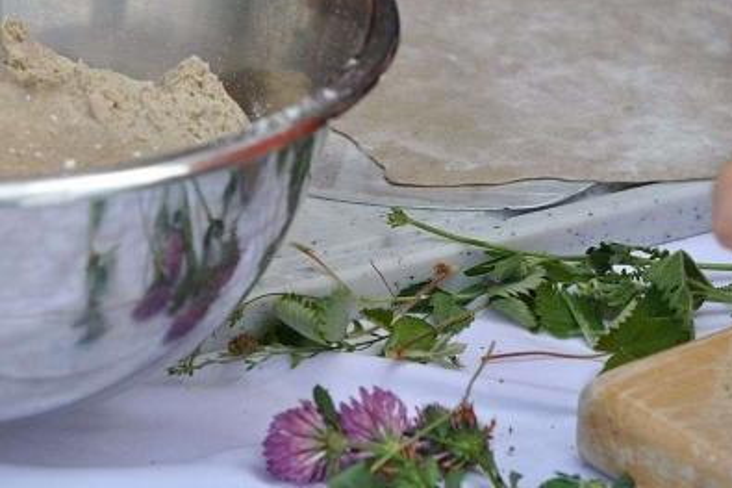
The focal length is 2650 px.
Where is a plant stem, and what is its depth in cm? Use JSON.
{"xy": [580, 258], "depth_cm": 102.6}
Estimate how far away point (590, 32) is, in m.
1.277
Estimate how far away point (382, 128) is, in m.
1.174
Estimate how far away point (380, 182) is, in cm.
113.3
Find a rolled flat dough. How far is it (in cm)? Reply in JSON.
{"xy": [567, 58], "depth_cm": 124.8}
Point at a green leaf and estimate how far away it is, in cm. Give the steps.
Position in the image: (645, 331)
Edge pixels: (599, 349), (679, 312)
Span in pixels = √((679 − 599)² + (349 − 312)²) = 88 px
Real span ≈ 3.2 cm
Depth = focal length × real span / span in pixels = 2650 × 3.2 / 88 = 96.4 cm
